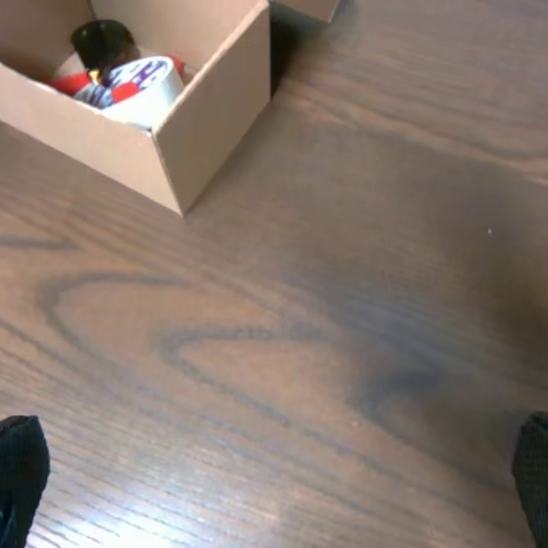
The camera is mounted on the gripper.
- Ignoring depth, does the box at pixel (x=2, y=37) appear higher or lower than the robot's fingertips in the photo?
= higher
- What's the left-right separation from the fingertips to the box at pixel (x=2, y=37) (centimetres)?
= left: 21.3
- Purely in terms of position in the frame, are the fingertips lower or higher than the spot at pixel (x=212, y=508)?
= higher
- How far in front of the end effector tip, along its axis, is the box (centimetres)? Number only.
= 34.2
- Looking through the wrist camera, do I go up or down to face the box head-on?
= up
